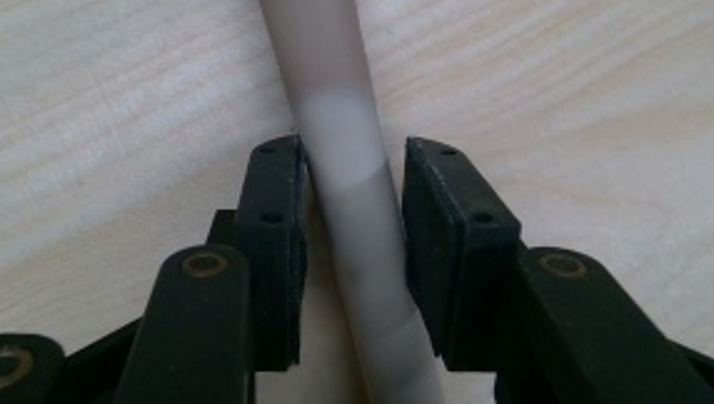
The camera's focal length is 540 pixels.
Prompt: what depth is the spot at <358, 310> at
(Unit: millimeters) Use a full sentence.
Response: In camera coordinates, the spot at <358, 310> has a depth of 95mm.

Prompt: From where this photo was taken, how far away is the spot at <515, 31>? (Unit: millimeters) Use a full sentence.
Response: The spot at <515, 31> has a depth from the camera of 121mm.

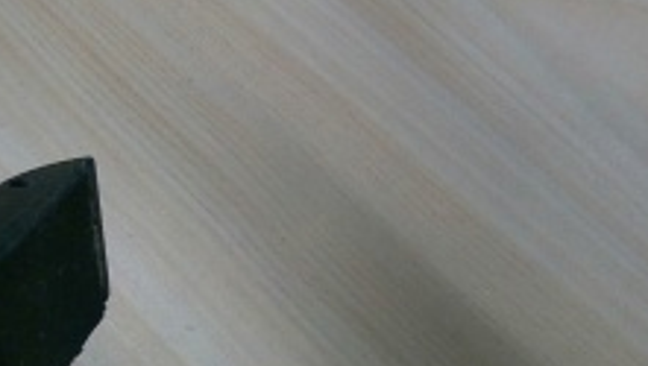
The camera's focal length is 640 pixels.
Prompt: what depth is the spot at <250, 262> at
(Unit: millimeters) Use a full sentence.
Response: In camera coordinates, the spot at <250, 262> has a depth of 172mm.

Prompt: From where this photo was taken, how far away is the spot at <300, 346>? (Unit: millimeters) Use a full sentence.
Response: The spot at <300, 346> has a depth from the camera of 166mm.

